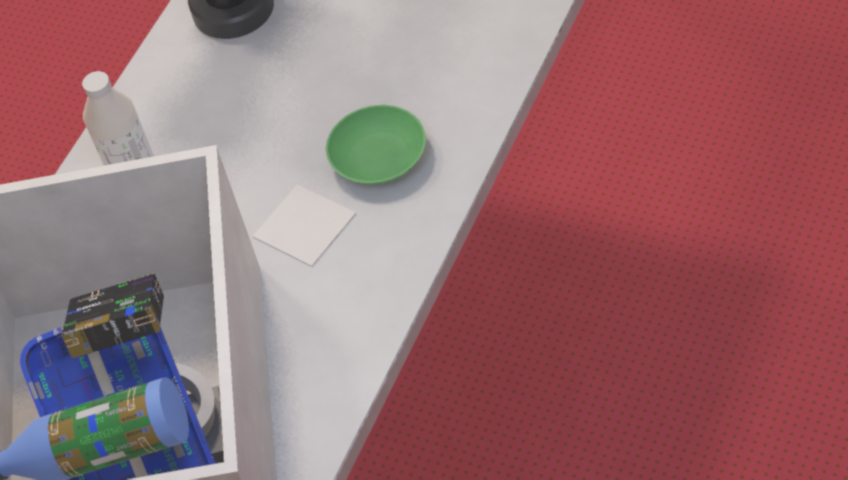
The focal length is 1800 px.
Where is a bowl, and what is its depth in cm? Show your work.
Location: (375, 144)
Edge pixels: (326, 144), (424, 144)
Span in pixels = 424 − 326 = 98 px
Actual span ≈ 11.7 cm
Distance = focal length × actual span / span in pixels = 1800 × 11.7 / 98 = 214.9 cm
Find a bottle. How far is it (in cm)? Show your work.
Location: (113, 122)
Edge pixels: (87, 129), (135, 109)
Span in pixels = √((135 − 87)² + (129 − 109)²) = 52 px
Actual span ≈ 6.0 cm
Distance = focal length × actual span / span in pixels = 1800 × 6.0 / 52 = 207.7 cm
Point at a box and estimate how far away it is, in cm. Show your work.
Location: (113, 315)
Edge pixels: (62, 331), (163, 300)
Span in pixels = √((163 − 62)² + (331 − 300)²) = 106 px
Actual span ≈ 10.5 cm
Distance = focal length × actual span / span in pixels = 1800 × 10.5 / 106 = 178.3 cm
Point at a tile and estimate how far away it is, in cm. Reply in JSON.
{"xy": [304, 225], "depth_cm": 209.9}
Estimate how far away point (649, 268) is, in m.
2.750
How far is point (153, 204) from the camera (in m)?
1.947
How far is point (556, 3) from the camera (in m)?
2.261
